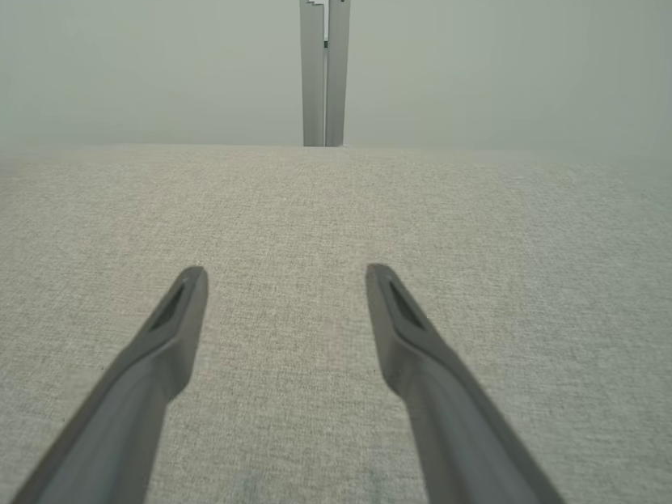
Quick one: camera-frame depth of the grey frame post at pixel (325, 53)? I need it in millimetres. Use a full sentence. Looking through the camera, the grey frame post at pixel (325, 53) is about 596 millimetres away.
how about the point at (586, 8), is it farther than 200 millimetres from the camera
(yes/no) yes
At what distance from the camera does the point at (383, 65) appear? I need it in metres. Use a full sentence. Measured from the camera, the point at (383, 65) is 0.61 metres away.
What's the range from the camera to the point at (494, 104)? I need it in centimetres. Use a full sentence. The distance between the lens and the point at (494, 104) is 64 centimetres.
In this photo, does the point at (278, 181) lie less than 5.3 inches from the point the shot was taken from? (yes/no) no
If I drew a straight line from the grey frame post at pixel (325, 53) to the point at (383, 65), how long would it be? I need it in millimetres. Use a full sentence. Taking depth into account, the grey frame post at pixel (325, 53) and the point at (383, 65) are 89 millimetres apart.
